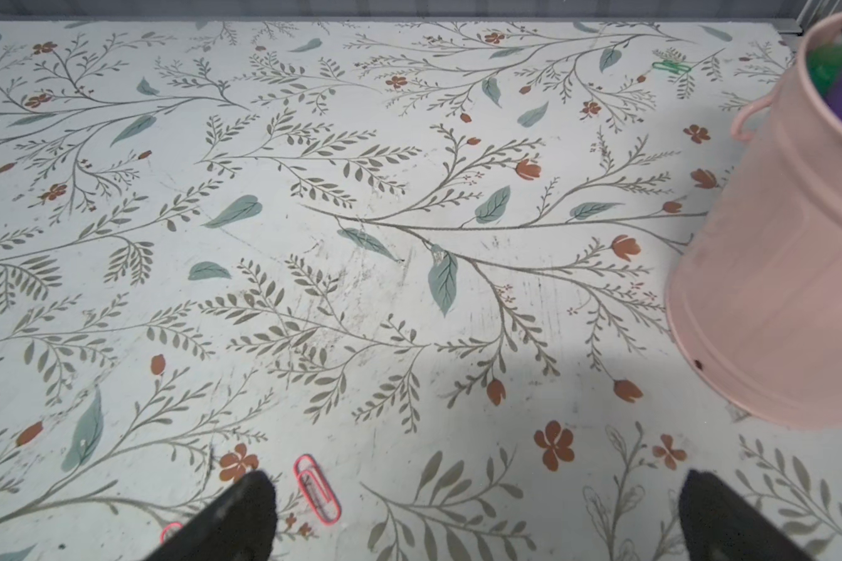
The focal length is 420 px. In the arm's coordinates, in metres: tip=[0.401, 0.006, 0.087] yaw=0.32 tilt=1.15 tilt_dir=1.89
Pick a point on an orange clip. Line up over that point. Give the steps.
Orange clip: at (320, 496)
Where the gripper would land: (483, 545)
Gap right in the picture ~ -0.063 m
Gap up in the picture ~ 0.014 m
Picture right, in the arm's axes = (cos(yaw), sin(yaw)) = (cos(0.32), sin(0.32)) = (0.949, 0.315)
Picture up, in the arm's axes = (-sin(yaw), cos(yaw)) = (-0.315, 0.949)
Move = gap right * picture right + gap up * picture up = -0.063 * (0.949, 0.315) + 0.014 * (-0.315, 0.949) = (-0.064, -0.007) m
Target = tip + move = (0.401, 0.006) + (-0.064, -0.007) = (0.337, -0.001) m
Distance to move = sqrt((-0.064)**2 + (-0.007)**2) = 0.064 m
Lined up before moving (within 0.02 m)? 0.064 >= 0.02, so no
